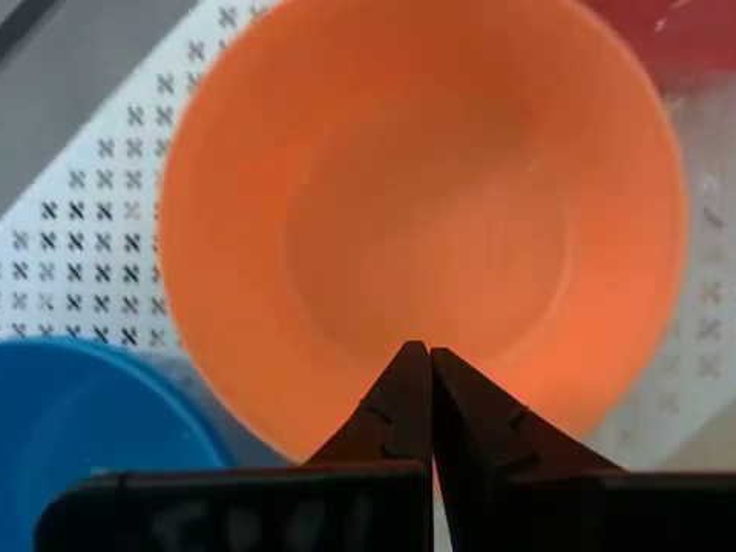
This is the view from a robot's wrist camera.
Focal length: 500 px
Using depth, how far is the spot at 589,243 from the spot at 727,407 (centimetres)?

About 7.0 centimetres

I'm wondering how far the spot at 603,387 is from the spot at 460,413. Give it in centimetres.

About 5.1 centimetres

The spot at 589,243 or the spot at 114,282: which one is farther away from the camera?

The spot at 114,282

Which one is closer up, the spot at 727,407 or the spot at 460,413?

The spot at 460,413

Please tell me the depth of the spot at 319,345 as seen from the camera. Give it in centimetres.

About 15.1 centimetres

Distance of the spot at 238,169 from the lens (centimetres)?

About 13.4 centimetres

Please tell me the depth of the spot at 603,387 as seen from the camera. Give it in centimetres.

About 10.8 centimetres

